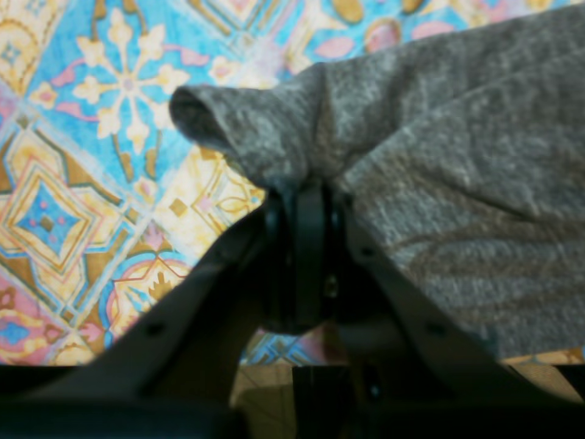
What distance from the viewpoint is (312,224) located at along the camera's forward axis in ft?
0.318

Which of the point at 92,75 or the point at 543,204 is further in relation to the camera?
the point at 92,75

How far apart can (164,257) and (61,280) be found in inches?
2.71

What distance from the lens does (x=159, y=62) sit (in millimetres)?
168

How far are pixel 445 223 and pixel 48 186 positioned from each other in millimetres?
210

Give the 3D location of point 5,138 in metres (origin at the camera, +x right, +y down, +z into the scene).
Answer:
(-0.161, -0.046, 0.190)

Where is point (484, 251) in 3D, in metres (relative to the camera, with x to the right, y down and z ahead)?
(0.082, 0.014, 0.137)

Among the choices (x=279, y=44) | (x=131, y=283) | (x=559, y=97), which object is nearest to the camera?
(x=559, y=97)

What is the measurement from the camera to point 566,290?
0.138 metres

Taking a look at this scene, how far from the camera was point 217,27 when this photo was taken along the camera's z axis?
0.524ft

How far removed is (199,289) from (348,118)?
9.4 centimetres

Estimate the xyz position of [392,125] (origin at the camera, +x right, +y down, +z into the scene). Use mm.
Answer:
(42, -39, 138)

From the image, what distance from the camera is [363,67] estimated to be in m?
0.137

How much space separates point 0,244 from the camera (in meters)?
0.204

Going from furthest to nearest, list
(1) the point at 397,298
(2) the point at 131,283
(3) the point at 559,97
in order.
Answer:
(2) the point at 131,283, (3) the point at 559,97, (1) the point at 397,298

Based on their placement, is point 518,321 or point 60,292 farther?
point 60,292

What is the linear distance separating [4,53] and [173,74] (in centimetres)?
9.7

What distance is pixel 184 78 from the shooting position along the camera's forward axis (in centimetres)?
16.7

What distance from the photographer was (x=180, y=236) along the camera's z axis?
18.3 centimetres

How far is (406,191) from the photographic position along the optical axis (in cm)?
13.8

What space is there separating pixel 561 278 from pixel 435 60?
4.20 inches

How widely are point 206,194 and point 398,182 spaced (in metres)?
0.098
